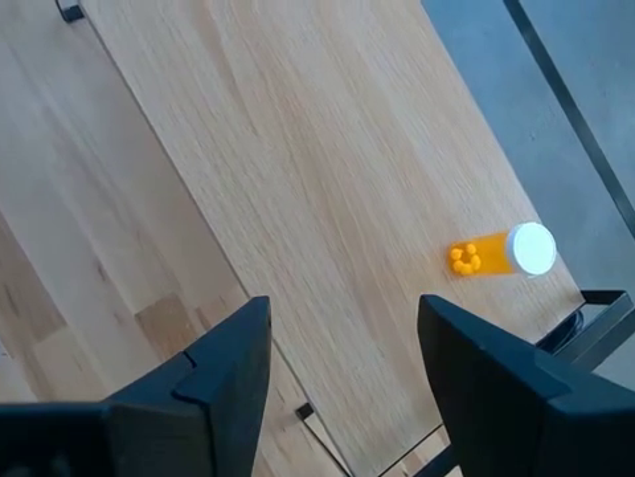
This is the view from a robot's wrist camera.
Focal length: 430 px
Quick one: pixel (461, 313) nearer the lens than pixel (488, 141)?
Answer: Yep.
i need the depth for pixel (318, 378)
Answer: ~23.6 centimetres.
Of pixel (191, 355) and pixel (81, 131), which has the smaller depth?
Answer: Pixel (191, 355).
